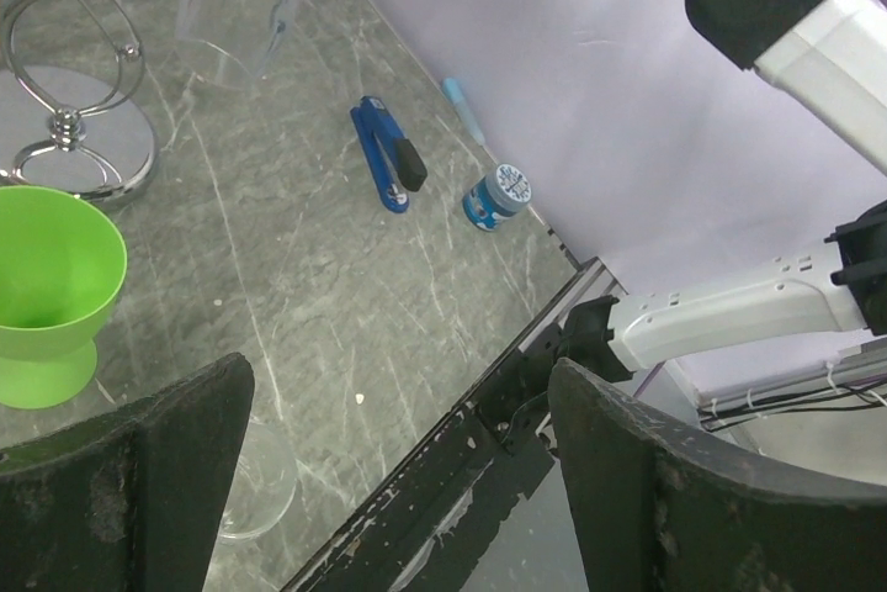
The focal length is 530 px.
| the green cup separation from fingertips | 11.1 in |
